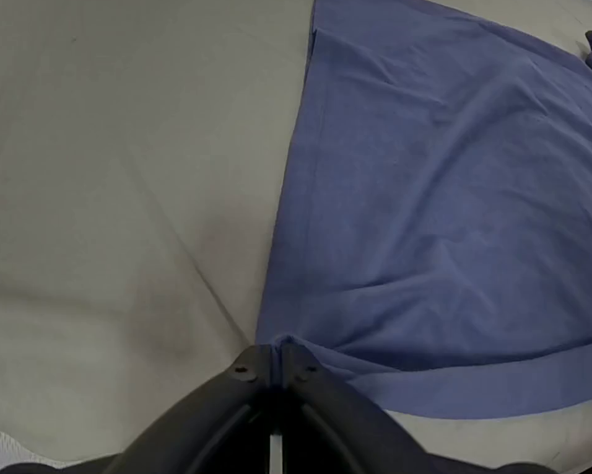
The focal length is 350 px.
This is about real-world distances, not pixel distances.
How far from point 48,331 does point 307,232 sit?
16.0cm

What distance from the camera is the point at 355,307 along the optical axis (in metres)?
0.19

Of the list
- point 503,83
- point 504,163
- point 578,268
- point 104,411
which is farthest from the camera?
point 503,83

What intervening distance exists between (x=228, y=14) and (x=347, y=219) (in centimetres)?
25.7

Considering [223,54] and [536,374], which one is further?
[223,54]

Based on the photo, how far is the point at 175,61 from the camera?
0.27 m

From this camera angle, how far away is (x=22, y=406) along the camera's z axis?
0.449 ft

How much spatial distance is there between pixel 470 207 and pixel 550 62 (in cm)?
34.5

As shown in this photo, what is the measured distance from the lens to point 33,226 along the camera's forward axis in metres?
0.18

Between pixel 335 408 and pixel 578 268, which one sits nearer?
pixel 335 408

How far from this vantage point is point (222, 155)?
0.23 m

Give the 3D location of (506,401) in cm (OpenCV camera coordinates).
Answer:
(12.5, 10.1, 17.4)

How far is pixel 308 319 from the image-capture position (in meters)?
0.18

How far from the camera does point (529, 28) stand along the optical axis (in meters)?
0.42

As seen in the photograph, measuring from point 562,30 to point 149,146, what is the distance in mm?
723

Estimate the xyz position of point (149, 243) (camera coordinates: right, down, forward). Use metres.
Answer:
(-0.084, 0.005, 0.191)

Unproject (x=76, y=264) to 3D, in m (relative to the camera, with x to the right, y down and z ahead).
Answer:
(-0.126, 0.019, 0.178)

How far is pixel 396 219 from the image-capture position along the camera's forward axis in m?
0.22

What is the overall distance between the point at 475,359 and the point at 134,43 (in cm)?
37.0

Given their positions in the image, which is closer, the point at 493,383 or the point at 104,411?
the point at 104,411

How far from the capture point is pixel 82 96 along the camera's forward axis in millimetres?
236

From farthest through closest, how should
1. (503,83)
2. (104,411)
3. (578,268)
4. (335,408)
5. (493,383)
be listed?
(503,83), (578,268), (493,383), (104,411), (335,408)

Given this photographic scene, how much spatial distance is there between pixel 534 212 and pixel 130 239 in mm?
291
